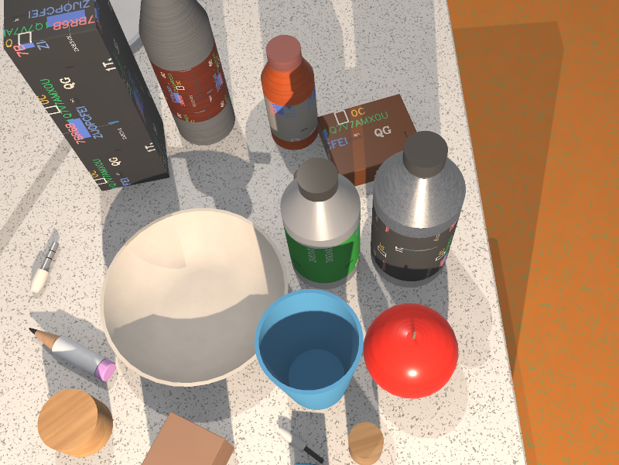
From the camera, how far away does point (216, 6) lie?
76.1cm

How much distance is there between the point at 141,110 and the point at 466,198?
30.8 cm

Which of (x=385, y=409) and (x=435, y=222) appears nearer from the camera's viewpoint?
(x=435, y=222)

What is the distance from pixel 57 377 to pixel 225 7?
437 millimetres

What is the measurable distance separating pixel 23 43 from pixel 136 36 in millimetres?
267

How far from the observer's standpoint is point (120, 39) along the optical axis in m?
0.556

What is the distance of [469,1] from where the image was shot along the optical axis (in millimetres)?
1975

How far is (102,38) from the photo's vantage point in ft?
1.606

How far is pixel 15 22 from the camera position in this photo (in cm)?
48.7

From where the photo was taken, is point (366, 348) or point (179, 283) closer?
point (366, 348)

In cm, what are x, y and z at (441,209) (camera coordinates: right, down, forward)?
(9.5, -1.7, 48.6)

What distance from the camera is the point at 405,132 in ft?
2.093

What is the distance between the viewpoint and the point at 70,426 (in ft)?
1.728

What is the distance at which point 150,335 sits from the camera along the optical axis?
0.586 metres

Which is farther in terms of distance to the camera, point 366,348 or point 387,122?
point 387,122

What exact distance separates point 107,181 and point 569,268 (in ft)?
4.106

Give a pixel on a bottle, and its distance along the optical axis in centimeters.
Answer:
[322, 225], 50.5 centimeters

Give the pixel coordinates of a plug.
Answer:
(299, 443)

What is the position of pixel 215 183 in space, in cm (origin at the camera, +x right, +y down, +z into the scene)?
(-9.2, -4.8, 65.9)
